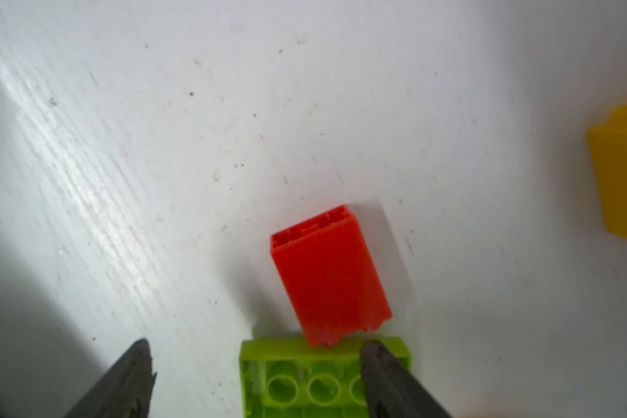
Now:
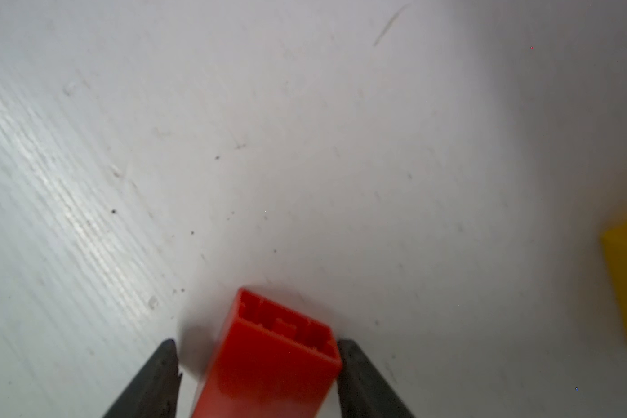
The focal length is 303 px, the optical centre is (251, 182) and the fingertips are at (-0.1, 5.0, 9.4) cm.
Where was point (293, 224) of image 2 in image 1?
[338, 112]
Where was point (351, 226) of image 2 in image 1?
[385, 116]
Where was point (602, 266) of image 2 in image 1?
[586, 159]
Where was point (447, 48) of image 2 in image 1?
out of view
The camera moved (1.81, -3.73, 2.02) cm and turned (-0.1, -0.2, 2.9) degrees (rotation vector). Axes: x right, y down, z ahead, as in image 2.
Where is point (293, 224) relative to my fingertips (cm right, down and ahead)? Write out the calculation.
Same point in image 1: (338, 112)
Lens distortion: small
With the camera's turn undone = (338, 112) rotated by (0.1, 0.2, -2.9) degrees = (336, 107)
Shift in y = 107 - 224 = -117 px
Pixels from centre = 107 - 182 = -75 px
Depth = (focal length · move down - pixels from centre · move ahead) / shift = (303 · (-3.73) - (-75) · 2.02) / (-117) = (-1130.19 - (-151.5)) / (-117) = -978.69 / (-117) = 8.4 cm
Right of the camera = (x - centre x) · depth / focal length = (293 - 251) · 8.4 / 303 = 1.2 cm
Down from the camera = (y - centre y) · depth / focal length = (224 - 182) · 8.4 / 303 = 1.2 cm
Offset = (right, down, depth) - fingertips = (1.2, 1.2, 8.4) - (-0.1, 5.0, 9.4) = (1.3, -3.8, -1.0) cm
Between the fingers? no
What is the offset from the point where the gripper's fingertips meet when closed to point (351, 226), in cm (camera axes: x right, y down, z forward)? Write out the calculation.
Same point in image 1: (385, 116)
Lens distortion: small
With the camera's turn undone = (385, 116) rotated by (0.1, 0.2, -2.9) degrees = (383, 109)
Shift in y = 109 - 226 = -117 px
Pixels from centre = 109 - 182 = -73 px
Depth = (focal length · move down - pixels from centre · move ahead) / shift = (303 · (-3.73) - (-73) · 2.02) / (-117) = (-1130.19 - (-147.46)) / (-117) = -982.73 / (-117) = 8.4 cm
Right of the camera = (x - centre x) · depth / focal length = (351 - 251) · 8.4 / 303 = 2.8 cm
Down from the camera = (y - centre y) · depth / focal length = (226 - 182) · 8.4 / 303 = 1.2 cm
Offset = (right, down, depth) - fingertips = (2.8, 1.2, 8.4) - (-0.1, 5.0, 9.4) = (2.9, -3.8, -1.0) cm
Between the fingers? no
